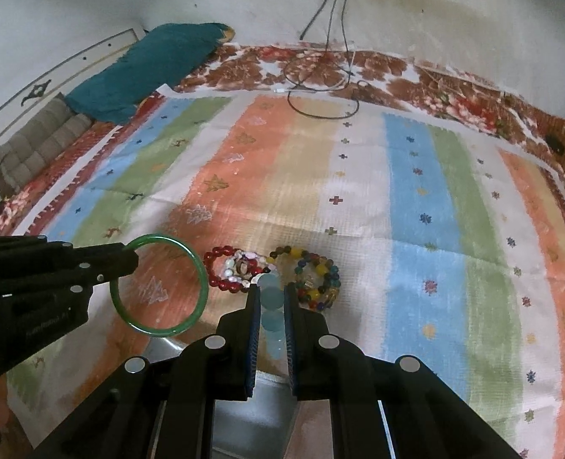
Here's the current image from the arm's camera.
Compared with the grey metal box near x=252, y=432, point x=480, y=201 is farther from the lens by 18.6 centimetres.
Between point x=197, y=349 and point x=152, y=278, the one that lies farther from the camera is point x=152, y=278.
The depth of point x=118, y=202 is 39.3 centimetres.
